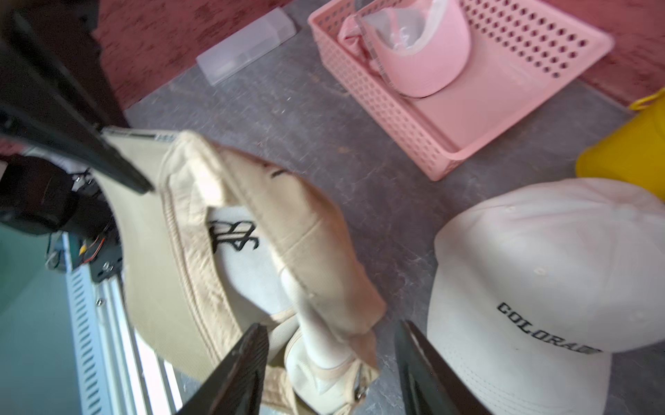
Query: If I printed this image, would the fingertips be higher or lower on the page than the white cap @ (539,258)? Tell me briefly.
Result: In the image, the fingertips appear lower than the white cap @ (539,258).
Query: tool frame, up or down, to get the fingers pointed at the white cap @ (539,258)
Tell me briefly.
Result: The gripper should go down.
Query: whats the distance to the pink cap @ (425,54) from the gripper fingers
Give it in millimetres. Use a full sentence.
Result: From the fingertips, the distance to the pink cap @ (425,54) comes to 450mm.
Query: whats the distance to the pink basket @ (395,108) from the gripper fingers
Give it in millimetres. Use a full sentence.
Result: From the fingertips, the distance to the pink basket @ (395,108) comes to 288mm.
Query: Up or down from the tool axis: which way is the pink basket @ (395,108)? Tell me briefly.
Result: It's up in the gripper's frame.
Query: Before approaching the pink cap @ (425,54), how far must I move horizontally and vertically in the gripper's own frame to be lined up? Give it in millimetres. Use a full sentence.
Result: It's 162mm to the right and 122mm up in the gripper's frame.
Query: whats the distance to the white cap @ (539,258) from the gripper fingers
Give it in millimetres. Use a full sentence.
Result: From the fingertips, the distance to the white cap @ (539,258) comes to 204mm.
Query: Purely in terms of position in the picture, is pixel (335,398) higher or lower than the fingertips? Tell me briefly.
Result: Pixel (335,398) is lower in the picture.
